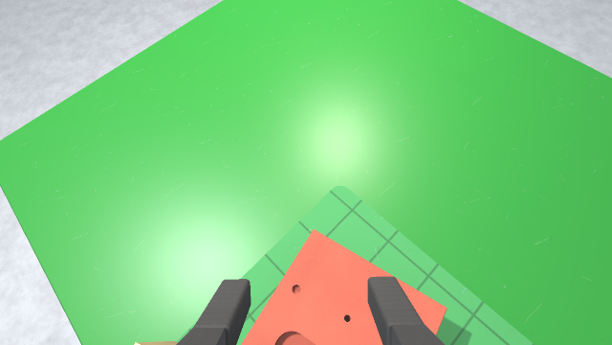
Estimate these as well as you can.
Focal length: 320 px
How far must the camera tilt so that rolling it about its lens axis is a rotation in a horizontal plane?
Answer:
around 27°
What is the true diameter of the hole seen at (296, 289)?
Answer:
around 0.3 inches
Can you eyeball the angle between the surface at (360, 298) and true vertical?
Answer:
around 90°
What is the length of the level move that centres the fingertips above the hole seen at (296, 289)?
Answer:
around 1.2 inches
